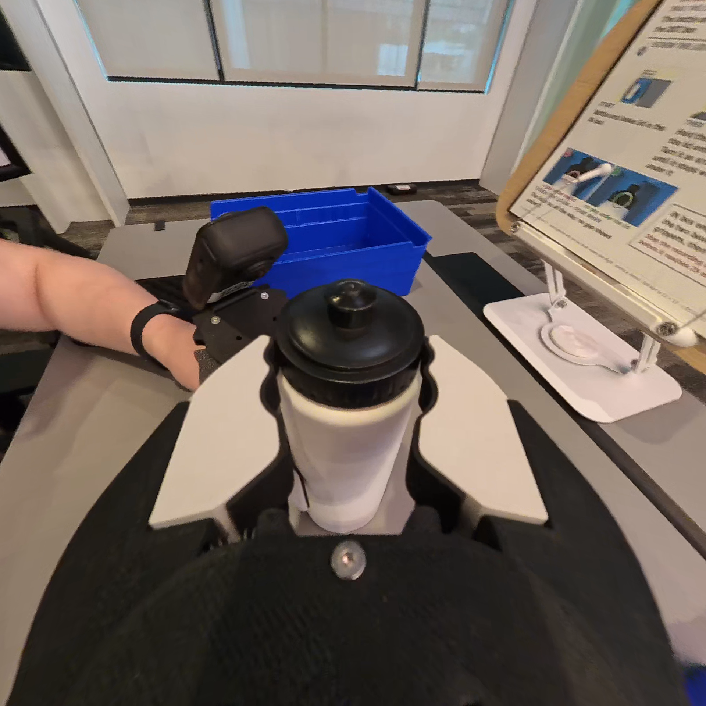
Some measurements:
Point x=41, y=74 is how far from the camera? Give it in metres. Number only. 1.58
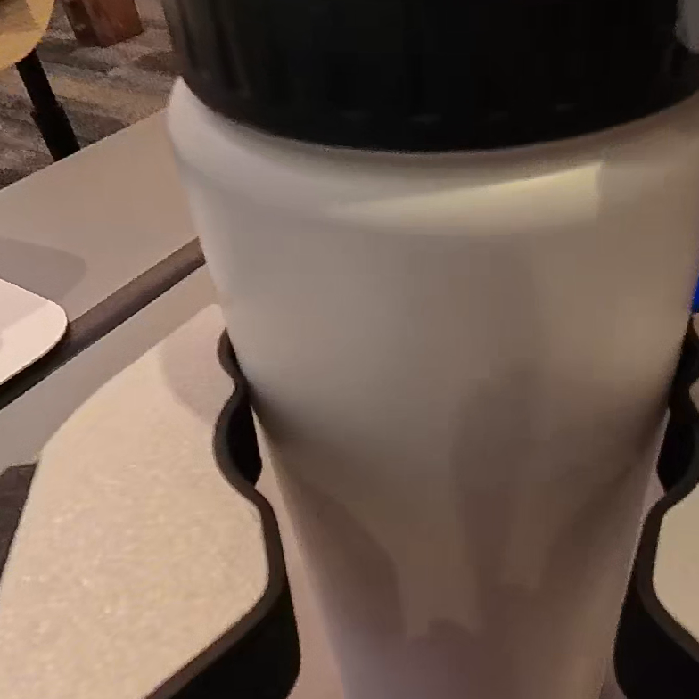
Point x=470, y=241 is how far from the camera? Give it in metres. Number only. 0.07
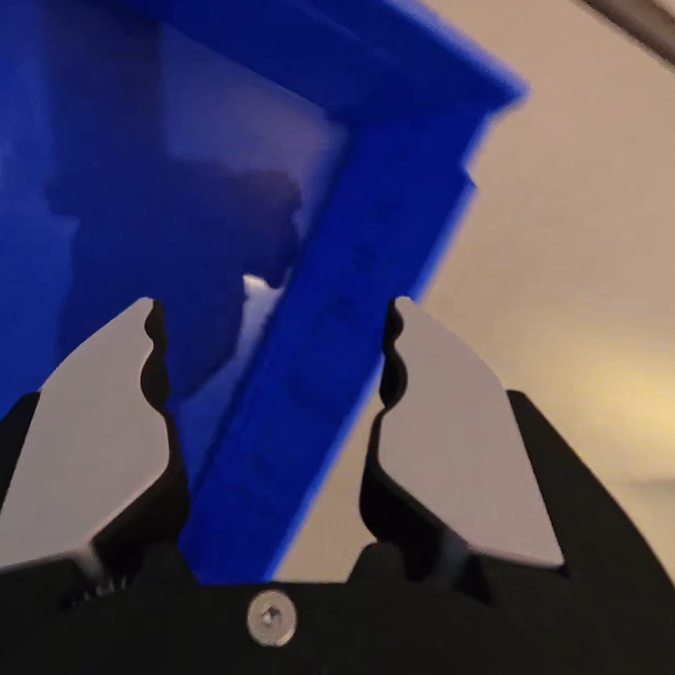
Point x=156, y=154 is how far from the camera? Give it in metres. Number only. 0.20
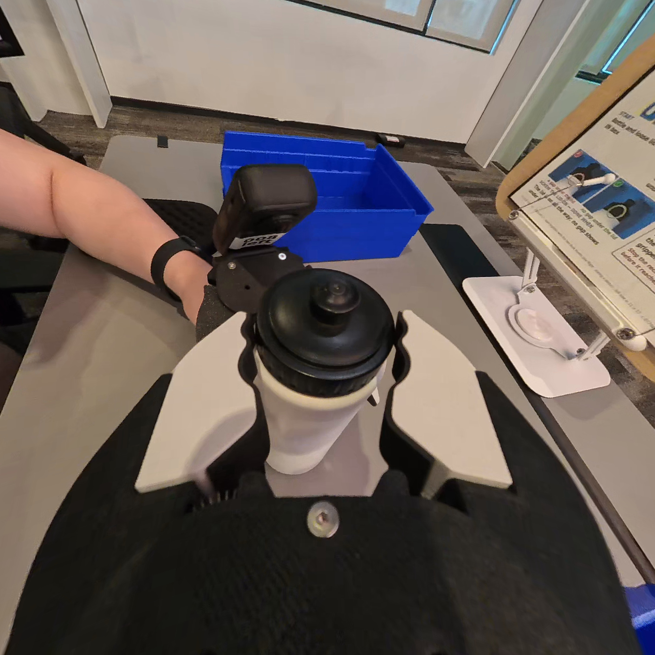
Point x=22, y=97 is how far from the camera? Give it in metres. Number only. 1.72
